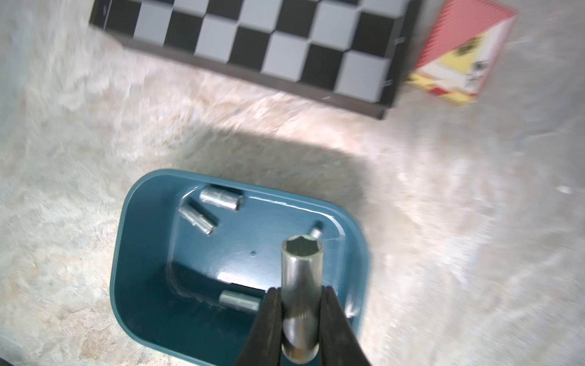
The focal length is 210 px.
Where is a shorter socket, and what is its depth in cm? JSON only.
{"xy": [189, 214], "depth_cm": 25.3}
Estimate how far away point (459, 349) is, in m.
0.227
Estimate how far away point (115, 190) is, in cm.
26.8
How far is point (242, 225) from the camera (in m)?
0.252
